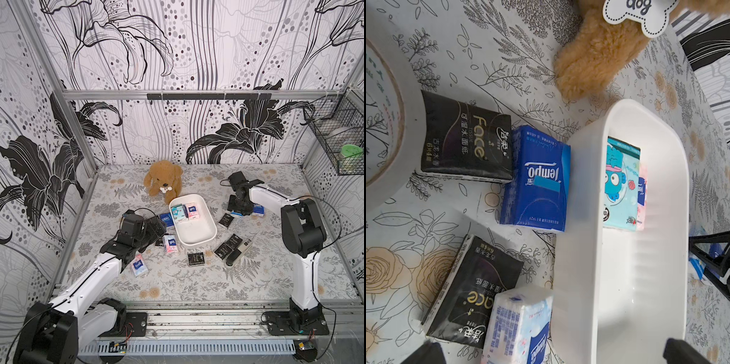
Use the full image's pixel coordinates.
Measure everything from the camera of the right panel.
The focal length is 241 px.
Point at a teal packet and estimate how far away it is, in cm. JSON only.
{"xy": [621, 185], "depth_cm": 20.6}
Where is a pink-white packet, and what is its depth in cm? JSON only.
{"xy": [517, 351], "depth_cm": 15.3}
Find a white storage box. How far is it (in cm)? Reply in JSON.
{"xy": [577, 259], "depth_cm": 19.7}
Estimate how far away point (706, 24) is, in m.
0.414
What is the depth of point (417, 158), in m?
0.121
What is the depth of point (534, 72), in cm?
22.7
